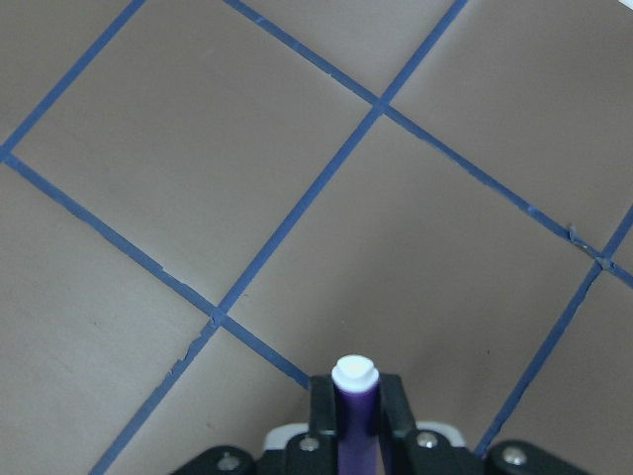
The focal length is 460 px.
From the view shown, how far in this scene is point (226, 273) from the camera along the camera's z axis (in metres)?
0.39

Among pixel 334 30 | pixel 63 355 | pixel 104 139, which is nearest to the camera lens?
pixel 63 355

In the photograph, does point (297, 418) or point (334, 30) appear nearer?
point (297, 418)

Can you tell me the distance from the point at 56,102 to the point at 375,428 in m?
0.42

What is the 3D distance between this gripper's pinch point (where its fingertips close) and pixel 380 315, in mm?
236

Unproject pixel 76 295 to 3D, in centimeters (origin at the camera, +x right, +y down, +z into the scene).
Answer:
(-20.2, 4.7, 38.2)

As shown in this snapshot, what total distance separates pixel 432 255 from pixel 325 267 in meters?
0.10

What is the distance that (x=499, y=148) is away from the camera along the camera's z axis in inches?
16.60

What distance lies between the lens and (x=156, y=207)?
397mm

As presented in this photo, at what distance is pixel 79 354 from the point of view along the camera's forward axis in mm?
375

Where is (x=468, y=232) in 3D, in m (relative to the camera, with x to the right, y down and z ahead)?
(0.133, -0.007, 0.408)

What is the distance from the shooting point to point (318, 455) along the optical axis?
0.11 metres

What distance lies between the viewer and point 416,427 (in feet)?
0.41

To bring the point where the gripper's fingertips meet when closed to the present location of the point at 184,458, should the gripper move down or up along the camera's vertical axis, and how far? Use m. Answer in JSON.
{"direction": "down", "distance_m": 0.118}

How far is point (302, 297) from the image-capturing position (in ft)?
1.28

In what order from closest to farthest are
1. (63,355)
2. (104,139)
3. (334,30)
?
(63,355), (104,139), (334,30)

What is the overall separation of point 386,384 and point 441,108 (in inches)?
13.26

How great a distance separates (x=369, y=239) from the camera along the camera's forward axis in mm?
402

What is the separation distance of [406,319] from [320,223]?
11.1 centimetres

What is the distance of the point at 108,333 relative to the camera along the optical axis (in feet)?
1.24

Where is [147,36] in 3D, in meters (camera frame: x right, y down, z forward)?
(-0.158, -0.187, 0.421)

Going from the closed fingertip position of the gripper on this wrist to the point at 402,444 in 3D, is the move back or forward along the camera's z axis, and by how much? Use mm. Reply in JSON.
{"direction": "back", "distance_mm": 46}

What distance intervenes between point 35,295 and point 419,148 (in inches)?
13.95

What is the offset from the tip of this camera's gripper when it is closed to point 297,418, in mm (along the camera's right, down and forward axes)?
(-30, 89, 216)

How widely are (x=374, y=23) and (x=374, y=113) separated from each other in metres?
0.09

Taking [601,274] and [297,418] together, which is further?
[601,274]
